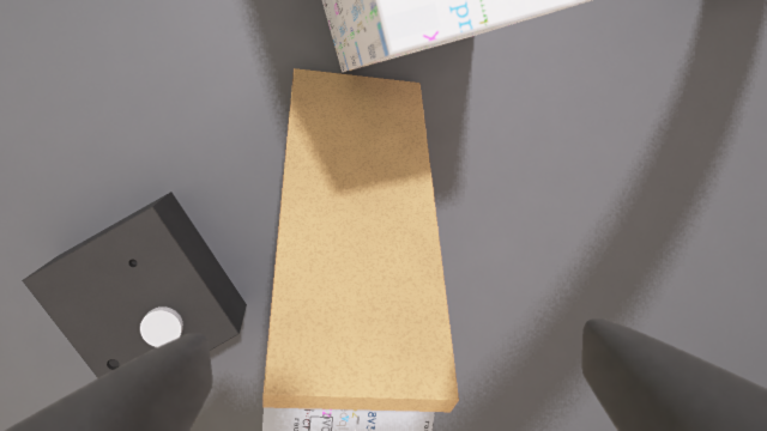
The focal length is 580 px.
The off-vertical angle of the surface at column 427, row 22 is 90°.
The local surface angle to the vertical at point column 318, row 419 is 90°.
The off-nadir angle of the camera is 15°.
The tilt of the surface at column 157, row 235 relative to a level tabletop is 0°.
